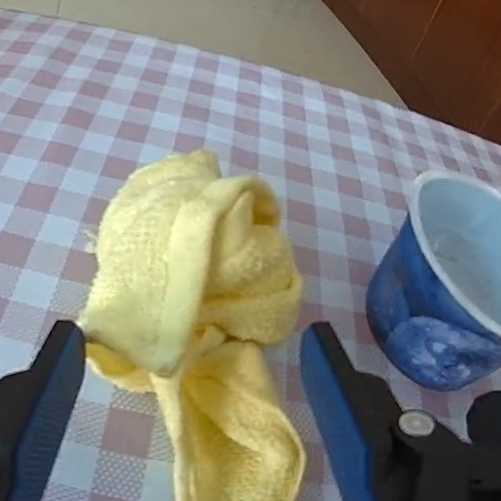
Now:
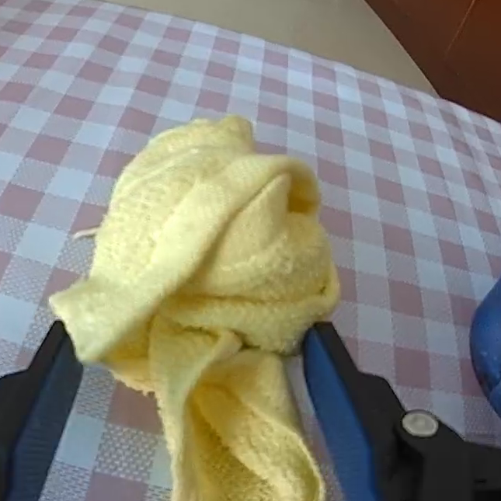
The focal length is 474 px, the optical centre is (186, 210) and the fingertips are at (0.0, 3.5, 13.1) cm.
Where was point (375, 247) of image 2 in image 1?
[336, 233]
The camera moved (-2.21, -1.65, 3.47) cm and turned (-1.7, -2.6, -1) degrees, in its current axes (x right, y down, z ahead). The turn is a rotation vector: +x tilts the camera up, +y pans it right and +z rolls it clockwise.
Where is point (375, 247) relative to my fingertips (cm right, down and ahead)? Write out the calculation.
Match in image 1: (336, 233)
Lens distortion: too large to triangulate
Depth ≈ 17.7 cm
Right of the camera ≈ 7.5 cm
Down from the camera ≈ 1.4 cm
Offset = (right, down, depth) − fingertips = (7.5, 1.4, 17.7) − (0.0, 3.5, 13.1) = (7.5, -2.1, 4.6) cm
Between the fingers? no
